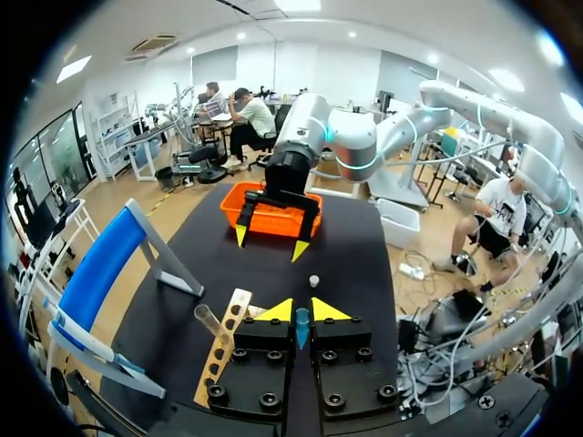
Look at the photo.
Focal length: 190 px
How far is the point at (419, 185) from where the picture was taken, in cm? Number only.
250.9
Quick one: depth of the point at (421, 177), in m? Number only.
2.756
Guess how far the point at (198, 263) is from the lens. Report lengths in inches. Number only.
19.0
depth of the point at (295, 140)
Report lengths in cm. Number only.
32.5
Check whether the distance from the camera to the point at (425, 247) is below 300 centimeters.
yes
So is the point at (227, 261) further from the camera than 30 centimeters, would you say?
yes
